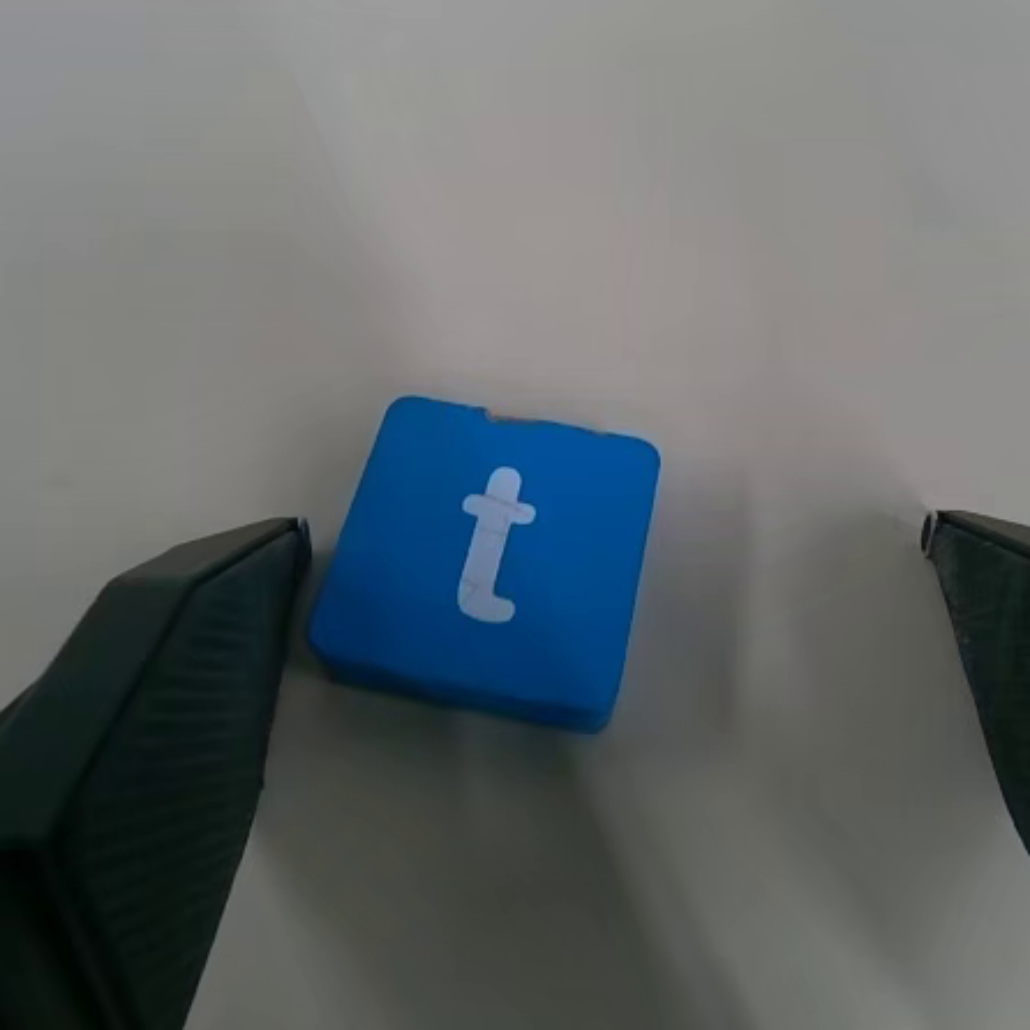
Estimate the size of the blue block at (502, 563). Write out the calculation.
Real size ≈ 3.1 cm
Opposite edges: (342, 531), (637, 590)
Size in pixels = √((637 − 342)² + (590 − 531)²) = 301 px
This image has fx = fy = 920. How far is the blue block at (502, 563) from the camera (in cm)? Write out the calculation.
Depth = focal length × real size / size in pixels = 920 × 3.1 / 301 = 9.5 cm
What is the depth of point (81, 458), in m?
0.113
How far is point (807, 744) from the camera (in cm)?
9.8
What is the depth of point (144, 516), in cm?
11.0
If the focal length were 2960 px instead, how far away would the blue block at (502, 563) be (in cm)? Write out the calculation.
Depth = focal length × real size / size in pixels = 2960 × 3.1 / 301 = 30.5 cm
